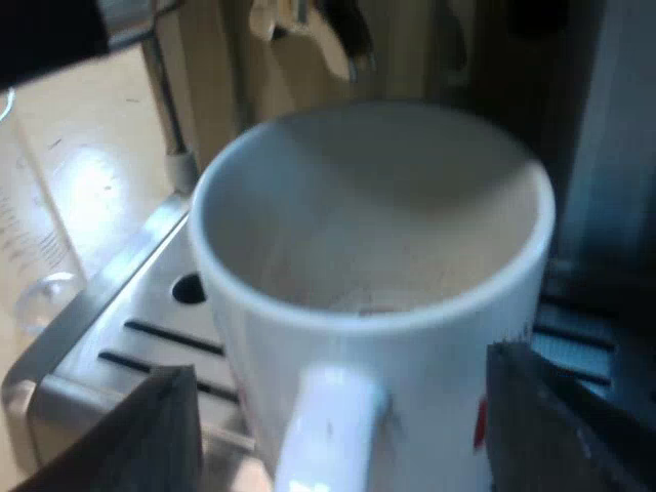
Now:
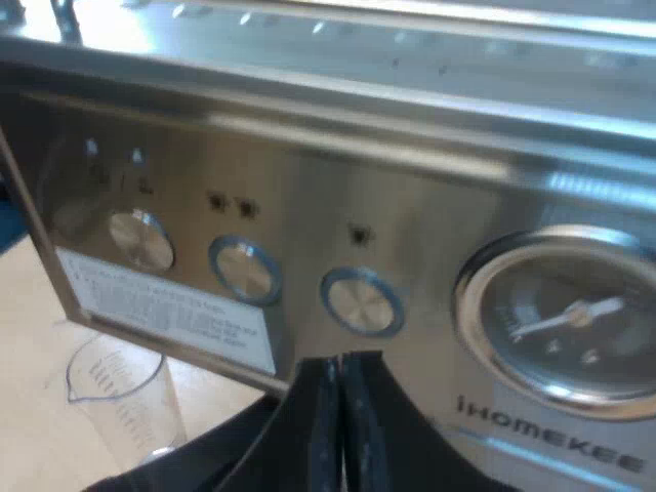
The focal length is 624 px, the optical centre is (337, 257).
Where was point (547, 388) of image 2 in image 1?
out of view
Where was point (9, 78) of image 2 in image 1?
out of view
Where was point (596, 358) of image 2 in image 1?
out of view
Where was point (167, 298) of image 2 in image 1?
out of view
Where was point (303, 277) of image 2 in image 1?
out of view
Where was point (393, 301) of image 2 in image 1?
out of view
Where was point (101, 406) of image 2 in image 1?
out of view
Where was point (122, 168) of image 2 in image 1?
out of view
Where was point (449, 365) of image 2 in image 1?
out of view
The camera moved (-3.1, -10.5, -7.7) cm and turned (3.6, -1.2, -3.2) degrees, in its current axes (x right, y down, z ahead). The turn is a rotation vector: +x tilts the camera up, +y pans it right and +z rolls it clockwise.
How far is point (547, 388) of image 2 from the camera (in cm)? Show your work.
Same point in image 1: out of view, so can't triangulate
Estimated depth ≈ 13.0 cm
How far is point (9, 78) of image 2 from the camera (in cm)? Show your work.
Same point in image 1: out of view, so can't triangulate
Estimated depth ≈ 14.5 cm
